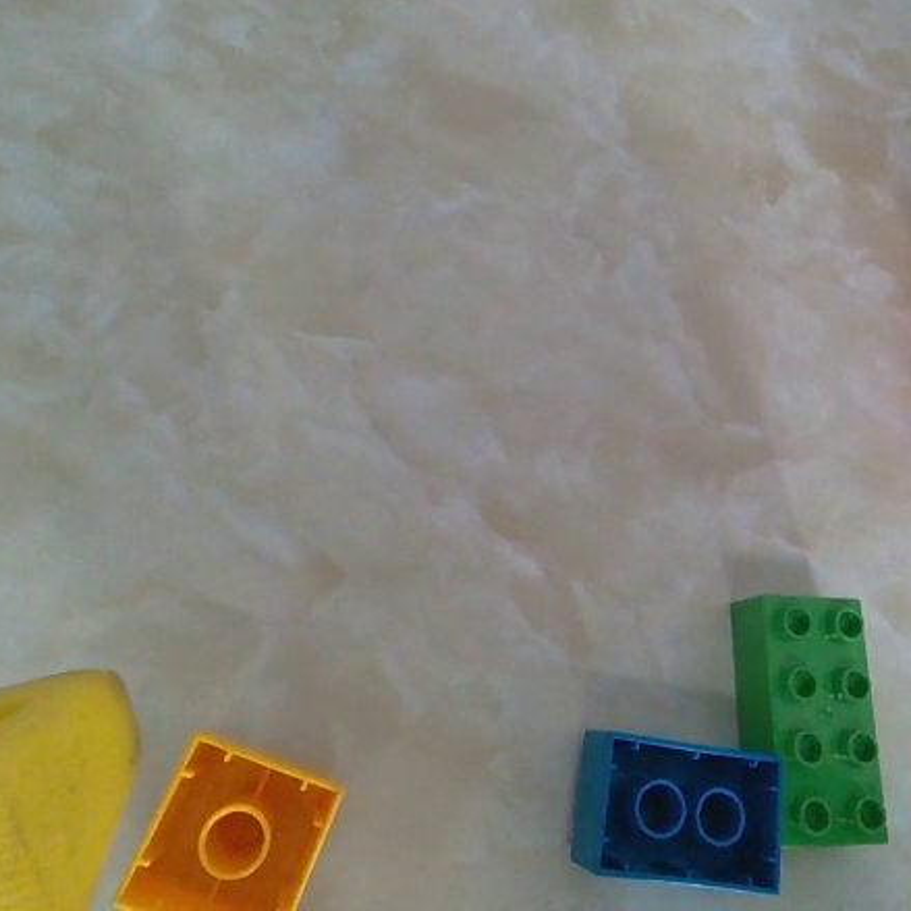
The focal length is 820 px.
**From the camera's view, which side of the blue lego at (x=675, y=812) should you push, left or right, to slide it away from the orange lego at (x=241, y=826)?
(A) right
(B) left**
(B)

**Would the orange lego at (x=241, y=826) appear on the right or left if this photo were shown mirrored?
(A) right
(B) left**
(A)

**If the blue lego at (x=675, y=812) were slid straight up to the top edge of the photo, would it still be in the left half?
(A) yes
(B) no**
(B)

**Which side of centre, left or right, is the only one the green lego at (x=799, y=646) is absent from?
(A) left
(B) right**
(A)

